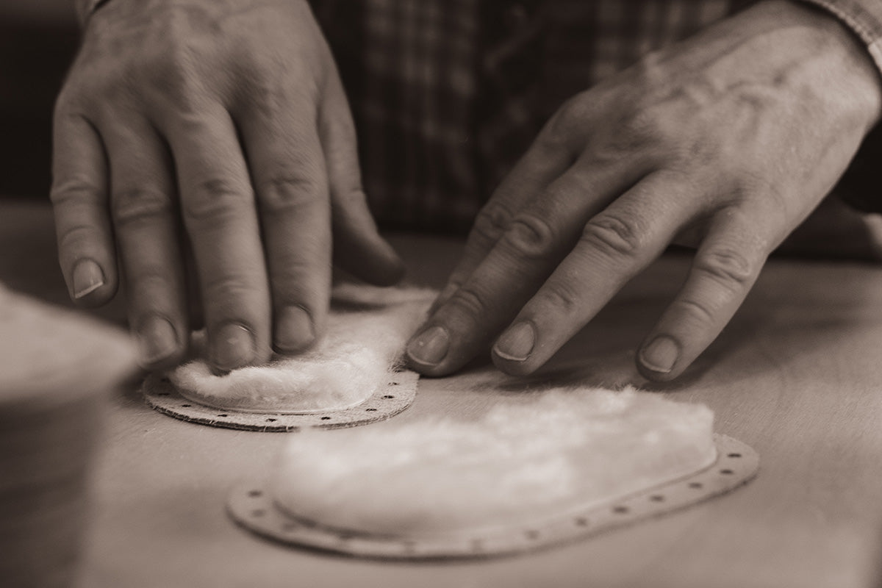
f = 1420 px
What depth would a depth sensor at the camera report for the fluffy wool insert at [493, 462]? Measure in inches. Just the number.
15.0
Which object lies further away from the lens, point [126, 85] or point [54, 375]?
point [126, 85]
What's the depth of point [769, 494] in this frame? Measure in inches. Just the number.
15.5
From this vantage point, how far off is point [772, 460]? Measure in inches. Just the number.
16.4
